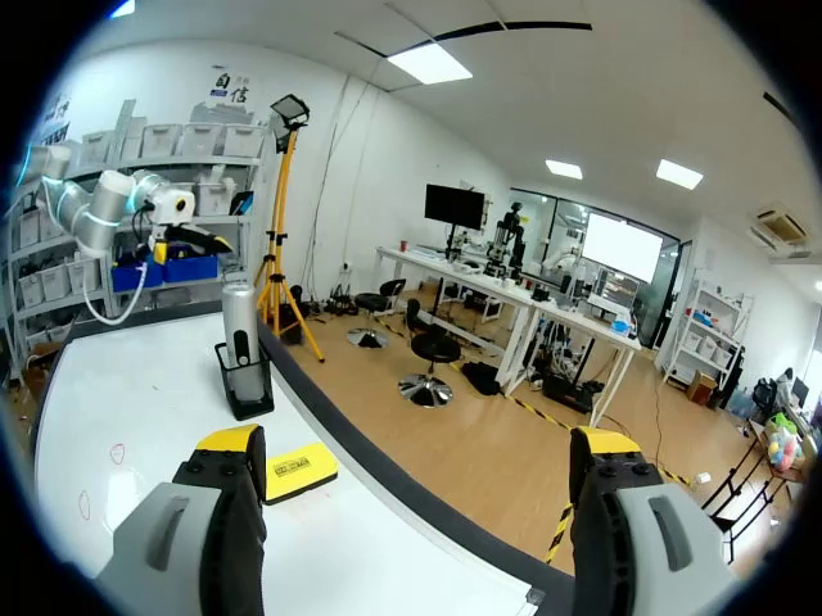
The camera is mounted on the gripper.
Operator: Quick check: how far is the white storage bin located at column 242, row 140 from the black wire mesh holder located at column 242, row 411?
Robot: About 72.0 inches.
